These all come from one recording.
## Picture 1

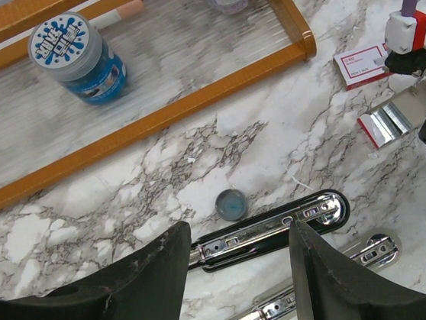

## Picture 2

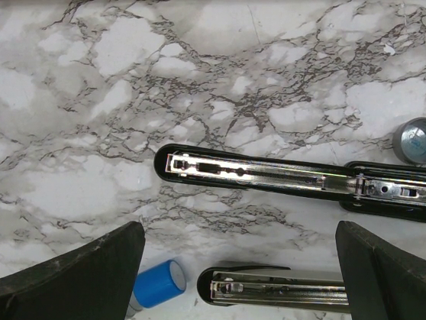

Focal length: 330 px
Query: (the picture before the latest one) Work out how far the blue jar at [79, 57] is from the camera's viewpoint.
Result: 30.1 centimeters.
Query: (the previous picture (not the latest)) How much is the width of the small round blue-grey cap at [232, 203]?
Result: Somewhere near 3.3 centimeters.
